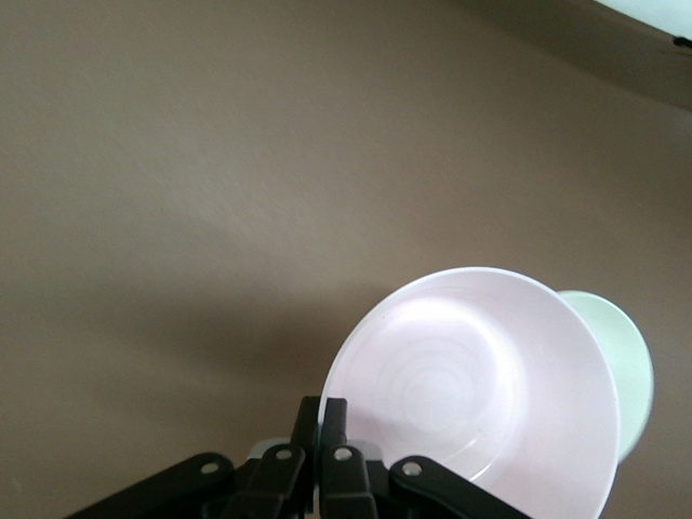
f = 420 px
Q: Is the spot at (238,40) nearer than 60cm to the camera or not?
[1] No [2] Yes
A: 2
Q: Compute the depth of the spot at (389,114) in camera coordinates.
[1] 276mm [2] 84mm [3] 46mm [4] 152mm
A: 1
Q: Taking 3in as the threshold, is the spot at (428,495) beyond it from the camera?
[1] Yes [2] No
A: 1
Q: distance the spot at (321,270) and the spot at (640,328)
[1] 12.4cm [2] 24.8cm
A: 2
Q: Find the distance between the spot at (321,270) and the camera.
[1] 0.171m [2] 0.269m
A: 2
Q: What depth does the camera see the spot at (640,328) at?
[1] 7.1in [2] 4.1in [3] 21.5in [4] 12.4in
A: 4
